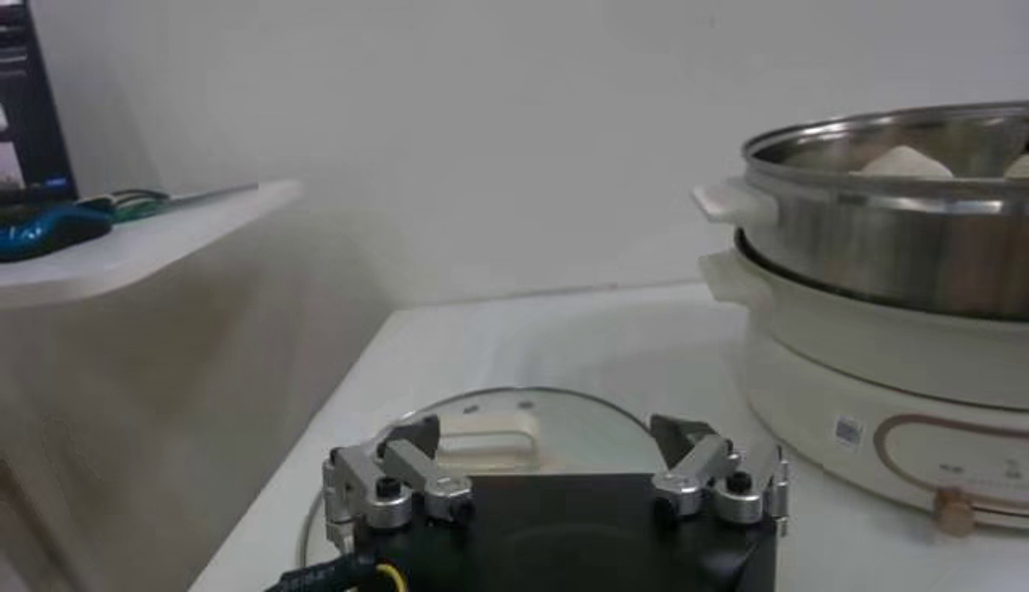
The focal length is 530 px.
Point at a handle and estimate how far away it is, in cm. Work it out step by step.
Location: (733, 205)
Edge pixels: (696, 202), (777, 202)
Size in pixels = 777 − 696 = 81 px
Physical size ≈ 5.6 cm
Depth = focal length × physical size ÷ size in pixels = 530 × 5.6 ÷ 81 = 36.6 cm
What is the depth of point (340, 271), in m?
0.78
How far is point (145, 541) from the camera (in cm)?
105.0
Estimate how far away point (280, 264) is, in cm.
78.8
